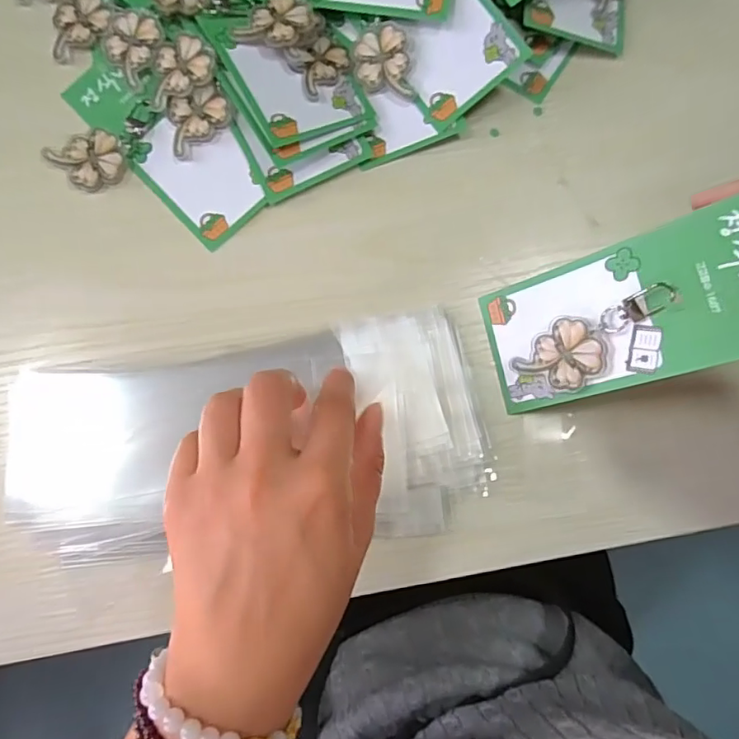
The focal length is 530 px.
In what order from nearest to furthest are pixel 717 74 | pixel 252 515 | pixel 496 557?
pixel 252 515, pixel 496 557, pixel 717 74

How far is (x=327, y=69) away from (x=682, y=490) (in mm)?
297

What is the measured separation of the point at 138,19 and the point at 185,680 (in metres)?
0.332

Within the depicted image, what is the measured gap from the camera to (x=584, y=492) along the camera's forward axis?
27.8 cm

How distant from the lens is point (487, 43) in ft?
0.965

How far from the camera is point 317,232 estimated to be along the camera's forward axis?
0.959 feet

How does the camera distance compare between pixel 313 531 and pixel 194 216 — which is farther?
pixel 194 216

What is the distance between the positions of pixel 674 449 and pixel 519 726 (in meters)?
0.158

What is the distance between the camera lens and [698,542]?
856mm

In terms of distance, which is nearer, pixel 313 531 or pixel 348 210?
pixel 313 531

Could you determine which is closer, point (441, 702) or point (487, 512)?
point (487, 512)

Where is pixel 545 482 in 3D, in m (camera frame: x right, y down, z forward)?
(0.091, 0.059, 0.276)

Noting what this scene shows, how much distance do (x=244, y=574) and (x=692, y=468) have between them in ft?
0.756

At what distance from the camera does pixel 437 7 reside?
29.3 centimetres

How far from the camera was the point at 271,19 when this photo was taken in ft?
0.958

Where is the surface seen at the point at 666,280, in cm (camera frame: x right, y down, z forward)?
(13.1, -3.9, 23.4)

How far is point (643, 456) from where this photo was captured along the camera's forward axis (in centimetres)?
28.1

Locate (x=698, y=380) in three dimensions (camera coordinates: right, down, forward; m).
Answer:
(0.171, 0.006, 0.277)

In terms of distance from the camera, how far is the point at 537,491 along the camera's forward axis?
10.82 inches

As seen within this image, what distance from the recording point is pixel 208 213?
293 millimetres

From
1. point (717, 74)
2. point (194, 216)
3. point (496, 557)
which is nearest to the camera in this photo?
point (496, 557)

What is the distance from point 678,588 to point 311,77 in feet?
3.120

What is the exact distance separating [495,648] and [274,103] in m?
0.370
